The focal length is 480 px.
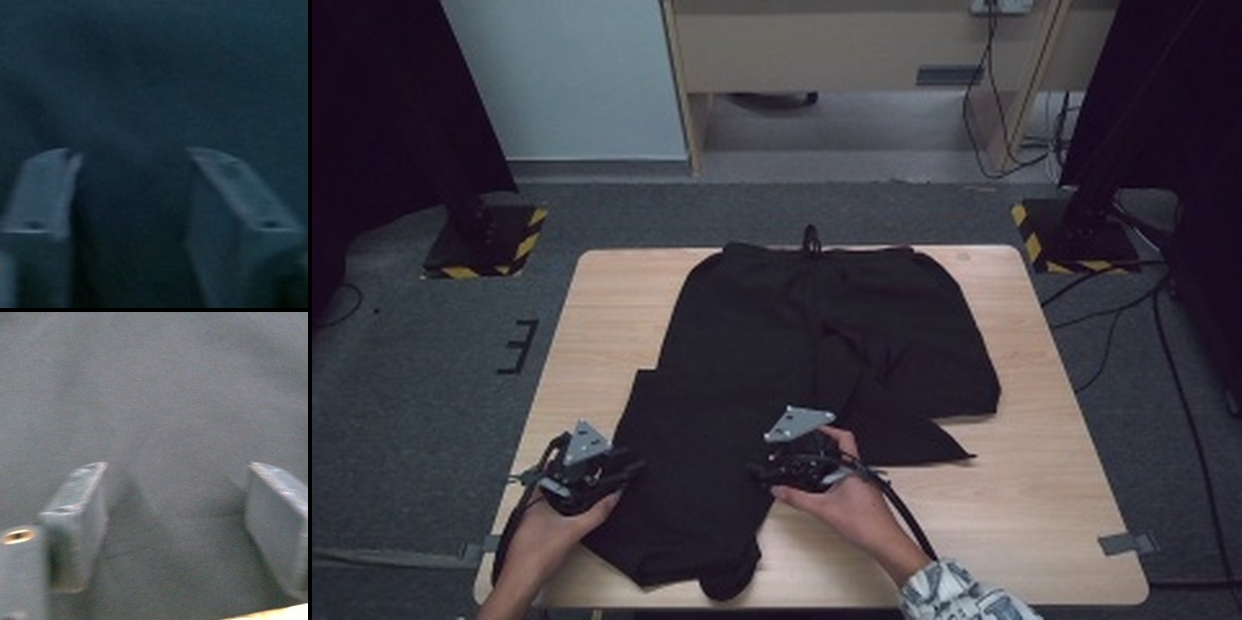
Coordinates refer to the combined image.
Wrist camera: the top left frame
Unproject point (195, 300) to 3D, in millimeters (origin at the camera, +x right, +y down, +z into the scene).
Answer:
(8, 29, 95)

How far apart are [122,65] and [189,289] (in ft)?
0.204

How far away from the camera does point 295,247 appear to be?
0.236ft

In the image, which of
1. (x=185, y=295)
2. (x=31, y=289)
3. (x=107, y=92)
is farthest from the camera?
(x=107, y=92)

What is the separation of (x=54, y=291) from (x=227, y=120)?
0.070 m

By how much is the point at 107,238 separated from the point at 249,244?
1.39 inches

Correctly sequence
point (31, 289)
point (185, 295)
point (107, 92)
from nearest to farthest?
1. point (31, 289)
2. point (185, 295)
3. point (107, 92)

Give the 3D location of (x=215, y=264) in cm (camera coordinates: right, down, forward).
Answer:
(1.0, 1.9, 8.3)

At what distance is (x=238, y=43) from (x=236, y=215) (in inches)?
2.99

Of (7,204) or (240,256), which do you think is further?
(7,204)

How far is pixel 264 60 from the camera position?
0.453 feet

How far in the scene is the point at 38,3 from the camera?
5.49 inches

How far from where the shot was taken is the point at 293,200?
114 millimetres

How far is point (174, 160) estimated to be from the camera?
114 mm

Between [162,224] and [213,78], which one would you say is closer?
[162,224]

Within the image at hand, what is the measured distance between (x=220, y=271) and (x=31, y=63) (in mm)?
75

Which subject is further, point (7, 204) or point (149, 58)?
point (149, 58)

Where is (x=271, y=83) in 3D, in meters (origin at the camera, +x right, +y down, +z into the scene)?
(0.031, -0.019, 0.134)

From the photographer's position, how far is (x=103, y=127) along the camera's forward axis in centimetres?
11.6

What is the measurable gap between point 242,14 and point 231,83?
0.028 metres

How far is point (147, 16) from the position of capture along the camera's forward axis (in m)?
0.139

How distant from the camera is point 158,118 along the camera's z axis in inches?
4.79

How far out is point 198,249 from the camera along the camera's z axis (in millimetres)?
91
